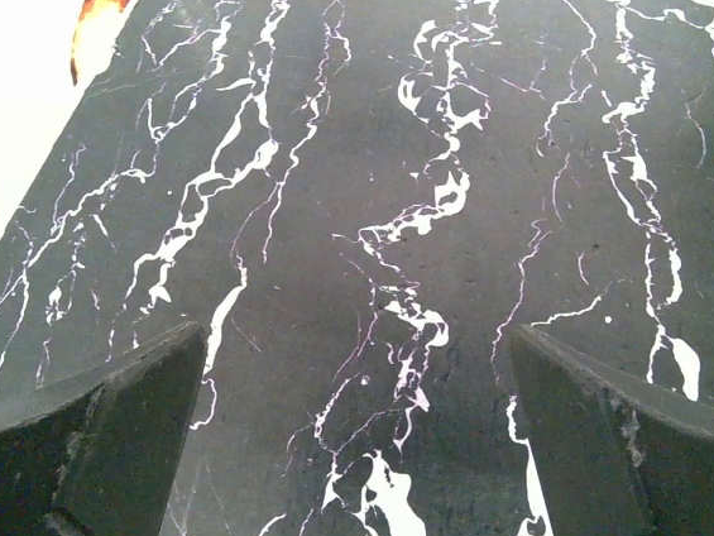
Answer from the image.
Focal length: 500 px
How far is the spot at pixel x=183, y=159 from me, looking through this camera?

Somewhere near 286mm.

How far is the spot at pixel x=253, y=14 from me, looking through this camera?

Somewhere near 344mm.

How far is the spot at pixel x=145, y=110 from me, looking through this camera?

Somewhere near 311mm.

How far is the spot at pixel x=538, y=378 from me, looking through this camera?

Somewhere near 126mm.

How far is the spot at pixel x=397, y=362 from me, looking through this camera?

Somewhere near 211mm.

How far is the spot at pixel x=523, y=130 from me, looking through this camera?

Somewhere near 262mm.

